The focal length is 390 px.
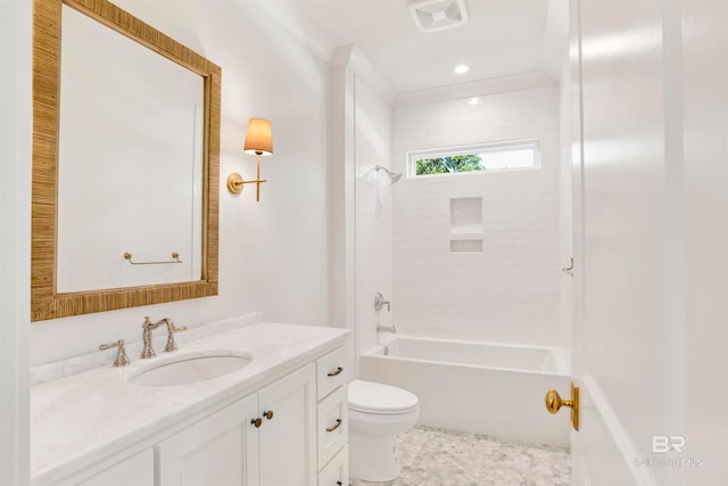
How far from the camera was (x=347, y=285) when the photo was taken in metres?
2.80

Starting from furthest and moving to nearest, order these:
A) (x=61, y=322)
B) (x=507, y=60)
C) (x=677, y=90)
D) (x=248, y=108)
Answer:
(x=507, y=60) → (x=248, y=108) → (x=61, y=322) → (x=677, y=90)

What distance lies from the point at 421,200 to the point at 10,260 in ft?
11.6

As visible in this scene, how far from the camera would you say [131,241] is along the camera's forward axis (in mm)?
1423

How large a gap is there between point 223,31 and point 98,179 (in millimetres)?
984

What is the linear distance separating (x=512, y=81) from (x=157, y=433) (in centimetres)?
351

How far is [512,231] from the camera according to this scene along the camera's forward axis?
11.3ft

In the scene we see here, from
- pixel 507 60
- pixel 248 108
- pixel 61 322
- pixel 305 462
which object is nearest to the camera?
pixel 61 322

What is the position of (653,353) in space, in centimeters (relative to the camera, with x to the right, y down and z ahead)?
(31, 12, 43)

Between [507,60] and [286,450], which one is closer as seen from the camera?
[286,450]

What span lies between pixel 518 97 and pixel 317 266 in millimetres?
2306

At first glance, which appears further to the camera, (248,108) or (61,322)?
(248,108)

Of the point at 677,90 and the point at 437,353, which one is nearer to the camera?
the point at 677,90

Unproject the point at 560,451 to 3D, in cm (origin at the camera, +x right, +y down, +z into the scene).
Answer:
(124, 132, 249)

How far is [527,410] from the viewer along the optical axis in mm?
2613

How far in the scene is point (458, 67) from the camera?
3.15 m

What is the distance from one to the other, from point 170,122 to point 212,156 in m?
0.22

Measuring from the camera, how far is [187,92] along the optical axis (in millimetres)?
1653

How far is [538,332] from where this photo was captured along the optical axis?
131 inches

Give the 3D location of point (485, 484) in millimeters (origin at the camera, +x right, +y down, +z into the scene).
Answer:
(664, 1322, 2156)

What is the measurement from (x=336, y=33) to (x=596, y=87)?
2.35 metres

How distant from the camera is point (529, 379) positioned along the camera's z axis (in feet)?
8.61

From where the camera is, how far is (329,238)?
9.20 ft
